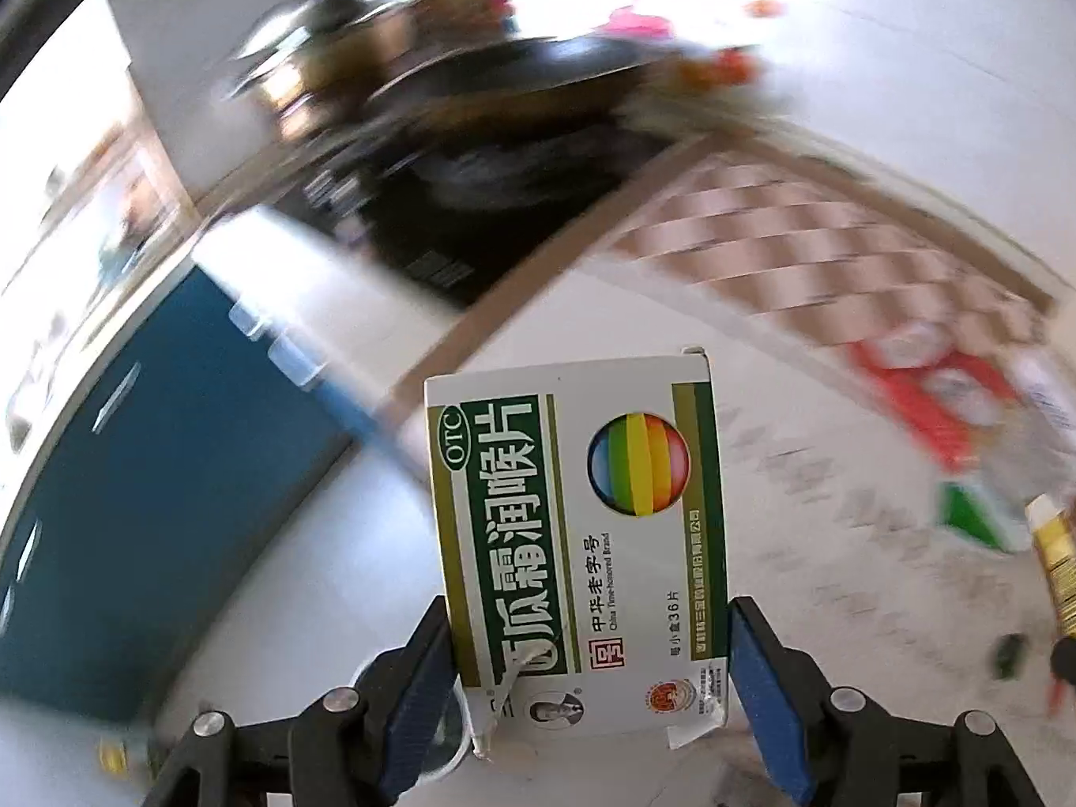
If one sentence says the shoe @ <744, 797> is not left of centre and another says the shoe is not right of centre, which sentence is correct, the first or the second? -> the first
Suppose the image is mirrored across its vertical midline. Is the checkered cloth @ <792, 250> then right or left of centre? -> left
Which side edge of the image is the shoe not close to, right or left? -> left
